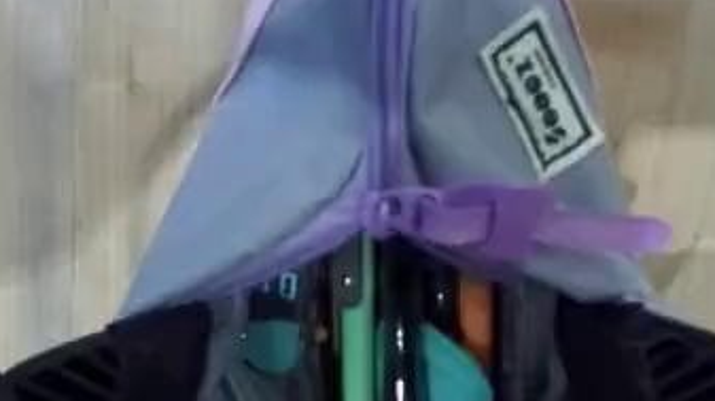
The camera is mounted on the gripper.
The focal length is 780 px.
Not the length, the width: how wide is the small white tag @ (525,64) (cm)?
1.9 cm
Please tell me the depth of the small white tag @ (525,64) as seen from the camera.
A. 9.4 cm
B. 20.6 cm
B.
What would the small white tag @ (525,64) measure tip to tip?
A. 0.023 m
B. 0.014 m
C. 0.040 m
C.
